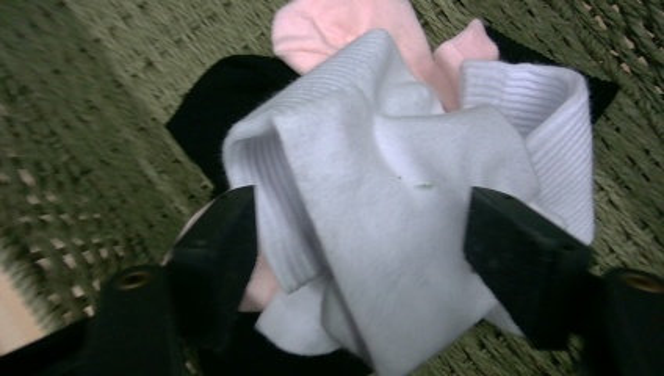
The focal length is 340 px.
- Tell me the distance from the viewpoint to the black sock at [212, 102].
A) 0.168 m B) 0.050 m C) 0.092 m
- A) 0.168 m
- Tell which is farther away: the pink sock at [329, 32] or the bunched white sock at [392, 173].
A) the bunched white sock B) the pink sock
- B) the pink sock
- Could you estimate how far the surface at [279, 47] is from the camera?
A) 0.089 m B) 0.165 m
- B) 0.165 m
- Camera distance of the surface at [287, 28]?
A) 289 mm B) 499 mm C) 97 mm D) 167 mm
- D) 167 mm
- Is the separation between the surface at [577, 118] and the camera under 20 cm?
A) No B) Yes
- B) Yes
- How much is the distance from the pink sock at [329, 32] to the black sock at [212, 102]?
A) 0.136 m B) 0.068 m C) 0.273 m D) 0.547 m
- B) 0.068 m
